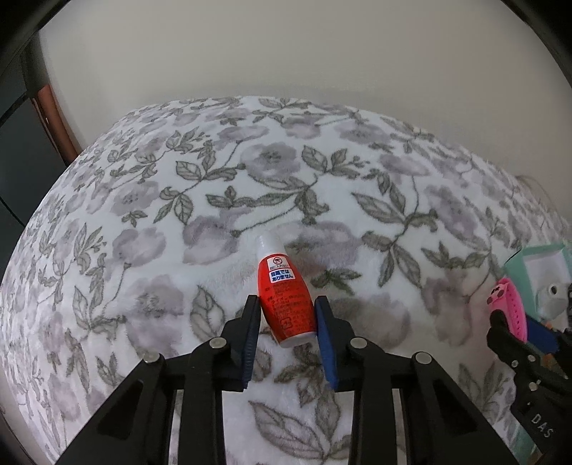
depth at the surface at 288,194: 19.8 centimetres
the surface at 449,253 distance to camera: 15.9 centimetres
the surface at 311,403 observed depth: 10.9 centimetres
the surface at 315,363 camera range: 12.3 centimetres
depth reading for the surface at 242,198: 19.8 centimetres
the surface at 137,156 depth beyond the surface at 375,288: 11.2 centimetres
